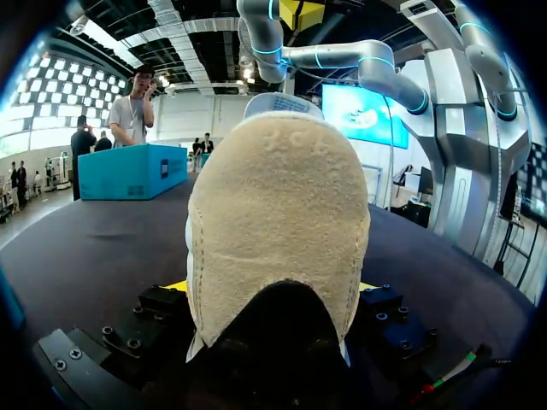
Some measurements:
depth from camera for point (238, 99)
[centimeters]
Approximately 599.3 centimeters.

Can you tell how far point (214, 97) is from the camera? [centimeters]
Approximately 573.8 centimeters.

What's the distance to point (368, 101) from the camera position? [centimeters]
Approximately 149.2 centimeters.

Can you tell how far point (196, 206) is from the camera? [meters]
Approximately 0.063 meters.

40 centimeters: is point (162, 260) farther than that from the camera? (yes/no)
No.

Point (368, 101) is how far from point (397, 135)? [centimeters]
Approximately 47.7 centimeters.

